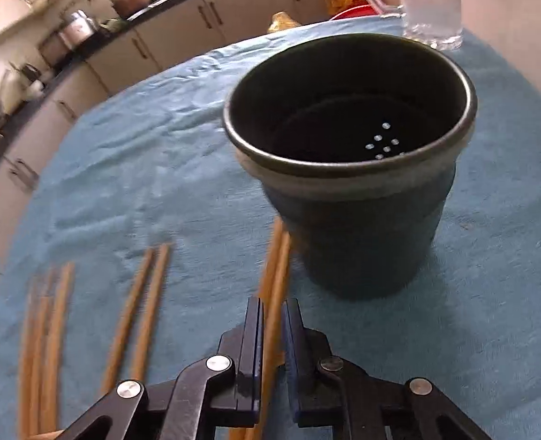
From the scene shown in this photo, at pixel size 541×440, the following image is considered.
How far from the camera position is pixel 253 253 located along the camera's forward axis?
0.575ft

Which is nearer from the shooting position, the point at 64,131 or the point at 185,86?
the point at 185,86

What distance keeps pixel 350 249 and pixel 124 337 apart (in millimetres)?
160

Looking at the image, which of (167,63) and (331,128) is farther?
(167,63)

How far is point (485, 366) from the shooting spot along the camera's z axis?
0.319 ft

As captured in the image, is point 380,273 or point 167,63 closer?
point 380,273

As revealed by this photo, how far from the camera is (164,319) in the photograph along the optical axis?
0.167 meters

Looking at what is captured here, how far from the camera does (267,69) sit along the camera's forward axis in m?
0.103

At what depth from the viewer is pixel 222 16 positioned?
106.5cm

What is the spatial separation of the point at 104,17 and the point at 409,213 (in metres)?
2.155

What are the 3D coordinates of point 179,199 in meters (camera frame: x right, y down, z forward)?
(-0.073, -0.017, 0.224)

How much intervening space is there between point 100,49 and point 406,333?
1.669 meters

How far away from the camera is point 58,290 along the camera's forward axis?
21.5cm

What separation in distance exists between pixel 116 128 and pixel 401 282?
0.404 m

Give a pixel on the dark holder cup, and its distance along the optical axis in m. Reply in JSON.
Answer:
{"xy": [351, 170], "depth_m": 0.062}

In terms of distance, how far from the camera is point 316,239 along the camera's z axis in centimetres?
9.5

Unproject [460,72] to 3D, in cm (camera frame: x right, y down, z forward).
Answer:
(6.3, -5.0, 7.1)

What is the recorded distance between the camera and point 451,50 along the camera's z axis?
0.795 ft
